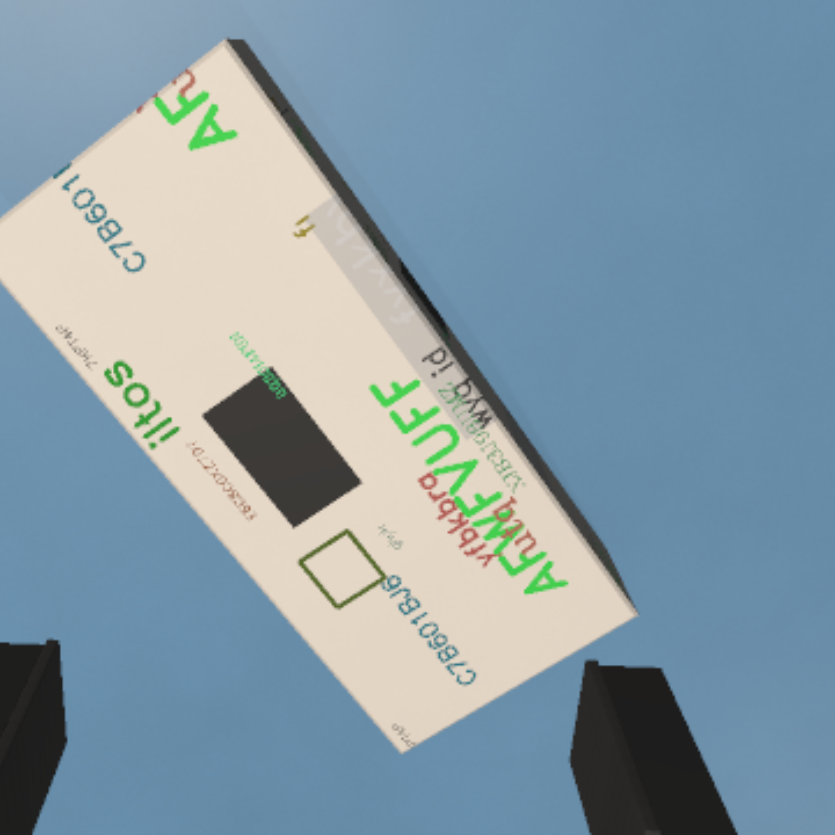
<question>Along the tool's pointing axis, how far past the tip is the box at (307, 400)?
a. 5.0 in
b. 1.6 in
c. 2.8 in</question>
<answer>c.</answer>
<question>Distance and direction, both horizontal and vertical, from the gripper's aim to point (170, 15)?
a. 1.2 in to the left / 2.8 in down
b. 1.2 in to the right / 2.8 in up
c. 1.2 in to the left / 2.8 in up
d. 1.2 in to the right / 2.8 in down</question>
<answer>c.</answer>
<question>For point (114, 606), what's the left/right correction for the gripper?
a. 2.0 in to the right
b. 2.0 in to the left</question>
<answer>b.</answer>
